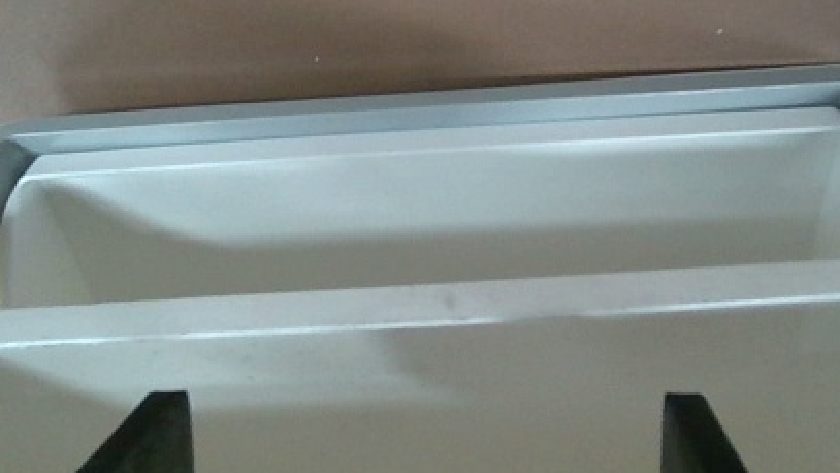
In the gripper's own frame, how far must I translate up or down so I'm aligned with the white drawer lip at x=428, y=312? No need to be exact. The gripper should go 2 cm up.
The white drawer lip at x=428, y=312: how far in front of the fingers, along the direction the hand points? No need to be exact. 2 cm from the fingertips.
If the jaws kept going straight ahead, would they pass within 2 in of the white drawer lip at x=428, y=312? Yes.
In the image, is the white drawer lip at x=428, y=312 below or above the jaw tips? The white drawer lip at x=428, y=312 appears above the jaw tips in the image.
